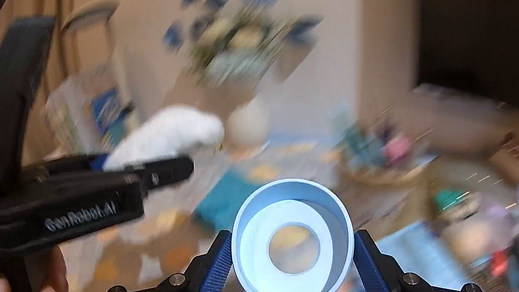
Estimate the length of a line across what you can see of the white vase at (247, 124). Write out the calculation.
Physical span ≈ 9.5 cm
Edges: (247, 102), (247, 148)
Apparent span = 148 - 102 = 46 px
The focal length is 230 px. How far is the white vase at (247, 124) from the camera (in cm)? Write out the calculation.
Depth = focal length · physical span / apparent span = 230 · 9.5 / 46 = 47.5 cm
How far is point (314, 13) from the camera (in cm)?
36.3
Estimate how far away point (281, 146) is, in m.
0.502
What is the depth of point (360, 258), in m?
0.101
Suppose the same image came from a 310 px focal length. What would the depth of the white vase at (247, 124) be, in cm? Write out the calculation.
Depth = focal length · physical span / apparent span = 310 · 9.5 / 46 = 64.0 cm
